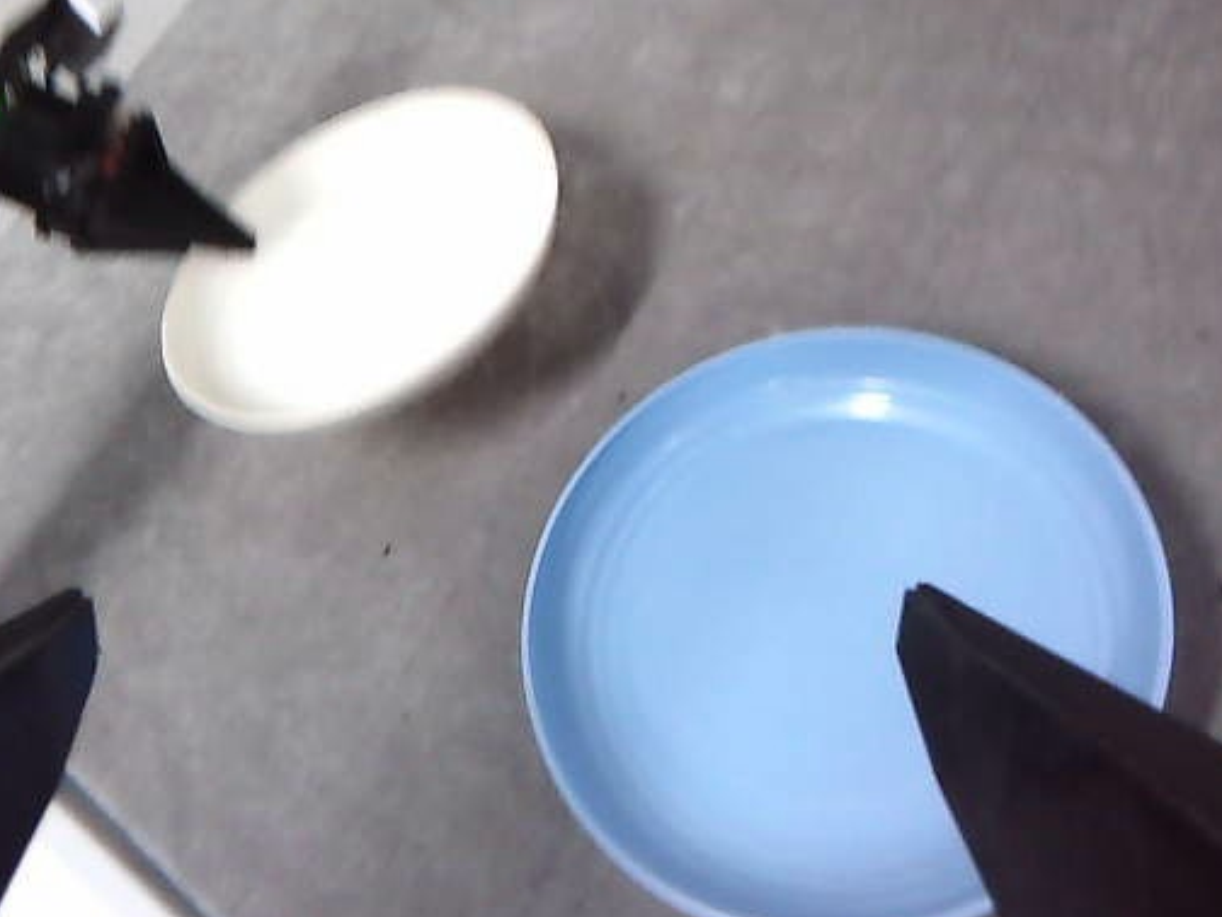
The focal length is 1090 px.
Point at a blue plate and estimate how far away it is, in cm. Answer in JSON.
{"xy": [842, 619], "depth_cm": 35.6}
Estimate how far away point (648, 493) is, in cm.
40.5
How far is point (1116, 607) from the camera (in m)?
0.314
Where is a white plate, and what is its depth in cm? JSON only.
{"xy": [369, 255], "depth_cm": 53.1}
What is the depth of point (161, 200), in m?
0.491
